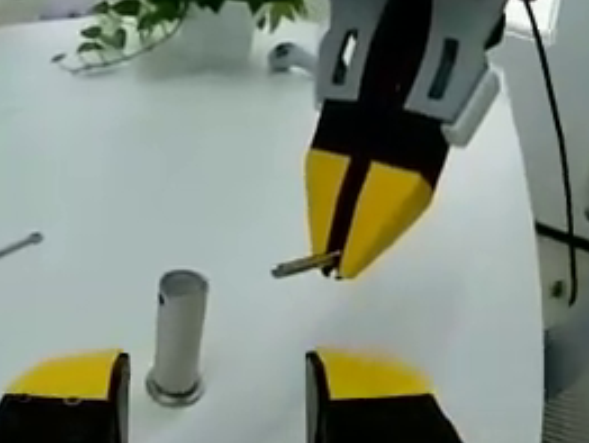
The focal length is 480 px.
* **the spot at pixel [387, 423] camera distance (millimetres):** 87
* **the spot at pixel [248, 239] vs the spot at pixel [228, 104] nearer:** spot at pixel [248, 239]
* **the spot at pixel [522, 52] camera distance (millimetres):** 2004
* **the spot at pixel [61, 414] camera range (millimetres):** 74
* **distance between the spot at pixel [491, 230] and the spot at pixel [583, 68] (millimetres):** 2026
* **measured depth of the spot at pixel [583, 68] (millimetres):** 1890
